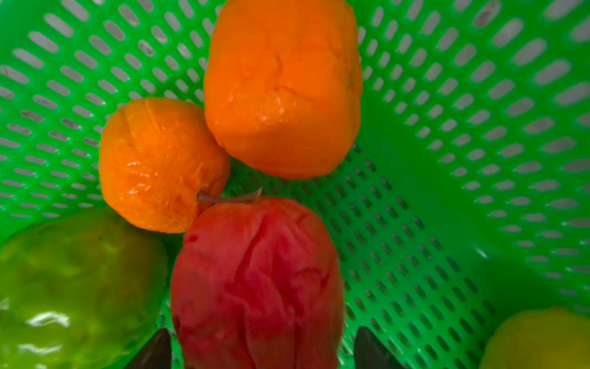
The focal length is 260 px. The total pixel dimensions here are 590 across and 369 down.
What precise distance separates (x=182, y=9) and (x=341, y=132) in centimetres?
7.5

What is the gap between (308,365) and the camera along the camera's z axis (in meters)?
0.08

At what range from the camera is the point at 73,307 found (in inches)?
3.30

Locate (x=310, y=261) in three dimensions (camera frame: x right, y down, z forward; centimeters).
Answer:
(0.5, 2.3, 8.3)

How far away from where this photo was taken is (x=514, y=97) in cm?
8.8

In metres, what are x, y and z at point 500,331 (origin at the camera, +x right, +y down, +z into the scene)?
(0.082, 0.056, 0.114)

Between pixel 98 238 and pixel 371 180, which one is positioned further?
pixel 371 180

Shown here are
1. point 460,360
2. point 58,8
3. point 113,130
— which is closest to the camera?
point 58,8

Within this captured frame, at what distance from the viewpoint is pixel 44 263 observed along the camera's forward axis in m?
0.08

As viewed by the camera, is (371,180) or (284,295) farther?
(371,180)

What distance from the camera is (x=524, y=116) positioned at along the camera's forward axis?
0.09 m

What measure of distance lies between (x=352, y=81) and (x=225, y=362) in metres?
0.09

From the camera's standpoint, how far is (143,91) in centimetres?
10.9

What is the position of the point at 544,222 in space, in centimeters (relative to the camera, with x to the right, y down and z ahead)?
(9.1, 1.3, 10.7)

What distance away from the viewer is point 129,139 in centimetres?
9.4

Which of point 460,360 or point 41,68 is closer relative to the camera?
point 41,68

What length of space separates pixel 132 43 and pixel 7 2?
0.04 m

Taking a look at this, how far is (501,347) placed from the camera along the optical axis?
10.9 cm

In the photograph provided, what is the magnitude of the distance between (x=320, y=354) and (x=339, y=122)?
0.07 metres

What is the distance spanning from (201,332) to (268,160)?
0.06 meters

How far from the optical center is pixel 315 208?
140 millimetres

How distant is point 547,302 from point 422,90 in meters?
0.10

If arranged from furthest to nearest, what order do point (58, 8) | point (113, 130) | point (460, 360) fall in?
point (460, 360) > point (113, 130) > point (58, 8)
